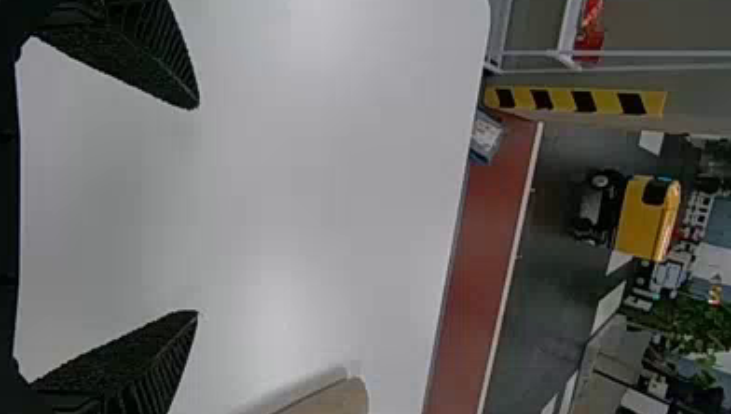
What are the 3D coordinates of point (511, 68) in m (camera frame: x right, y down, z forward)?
(0.732, -0.696, 2.032)

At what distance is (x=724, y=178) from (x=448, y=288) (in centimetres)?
1261.7

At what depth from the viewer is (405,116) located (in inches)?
17.41

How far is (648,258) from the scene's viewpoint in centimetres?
373.2

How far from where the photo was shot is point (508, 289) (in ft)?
9.864

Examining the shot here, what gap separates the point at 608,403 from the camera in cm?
800.7

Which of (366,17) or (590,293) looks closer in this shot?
(366,17)

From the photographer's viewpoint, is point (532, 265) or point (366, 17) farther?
point (532, 265)

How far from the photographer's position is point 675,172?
8592mm

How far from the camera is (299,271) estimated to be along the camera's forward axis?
37.7cm

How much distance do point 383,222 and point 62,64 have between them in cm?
31.5

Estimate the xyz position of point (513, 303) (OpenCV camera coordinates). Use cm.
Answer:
(116.5, 75.7, 318.9)

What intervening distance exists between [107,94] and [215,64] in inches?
2.89

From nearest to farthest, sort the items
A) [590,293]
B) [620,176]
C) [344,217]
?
[344,217]
[620,176]
[590,293]

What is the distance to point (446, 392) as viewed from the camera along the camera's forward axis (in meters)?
2.645

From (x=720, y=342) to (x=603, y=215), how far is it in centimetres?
511.7

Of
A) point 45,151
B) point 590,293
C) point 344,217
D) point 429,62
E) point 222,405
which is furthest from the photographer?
point 590,293

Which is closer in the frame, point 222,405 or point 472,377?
point 222,405

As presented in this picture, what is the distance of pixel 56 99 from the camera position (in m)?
0.219

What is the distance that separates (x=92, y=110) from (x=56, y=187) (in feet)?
0.160

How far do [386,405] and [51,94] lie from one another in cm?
50.7

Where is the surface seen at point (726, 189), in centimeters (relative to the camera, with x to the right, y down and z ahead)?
(964.9, -47.3, 1088.5)

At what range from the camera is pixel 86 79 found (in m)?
0.228
